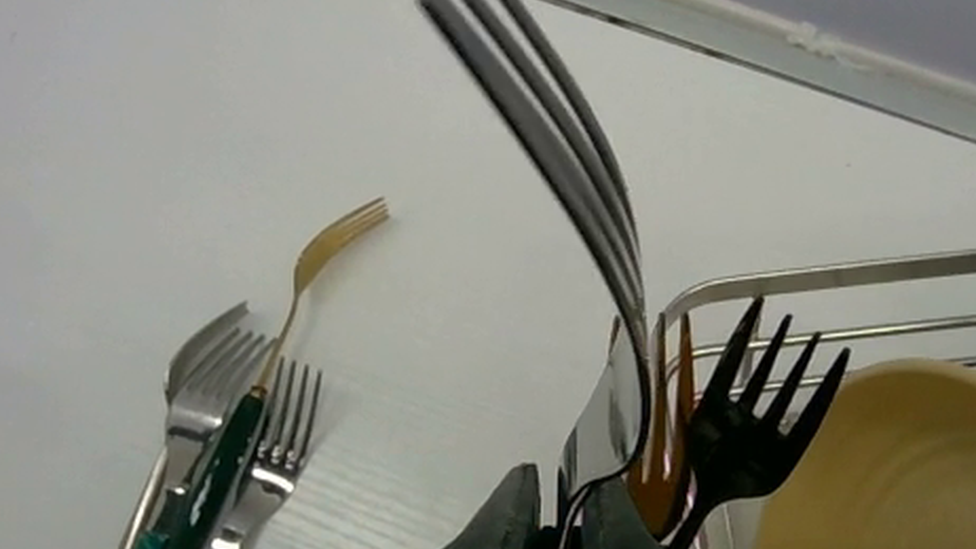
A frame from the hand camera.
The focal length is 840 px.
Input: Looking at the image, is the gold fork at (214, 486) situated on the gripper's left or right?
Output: left
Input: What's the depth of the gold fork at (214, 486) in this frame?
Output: around 0.353 m
